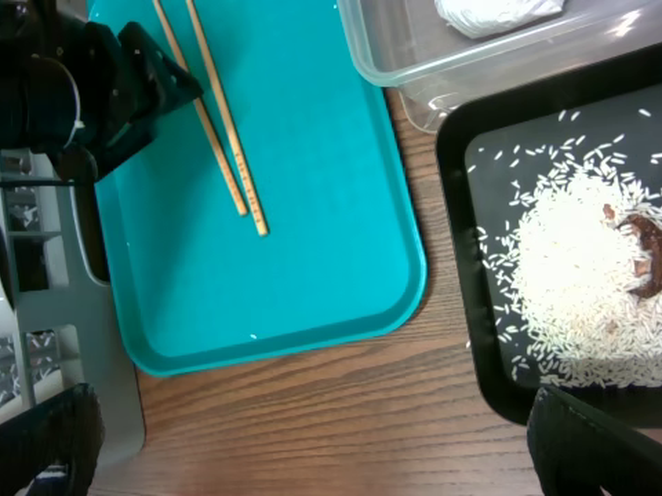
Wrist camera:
Along the camera's viewing axis, the spot at column 116, row 204 is 17.4 inches out.
The distance from the camera to the spot at column 116, row 400 exceeds that to the spot at column 399, row 28 by 4.1 inches.
The vector from the spot at column 299, row 65 to the spot at column 250, row 182 has a length of 4.0 inches.
From the lens, the spot at column 250, row 182 is about 14.7 inches away.
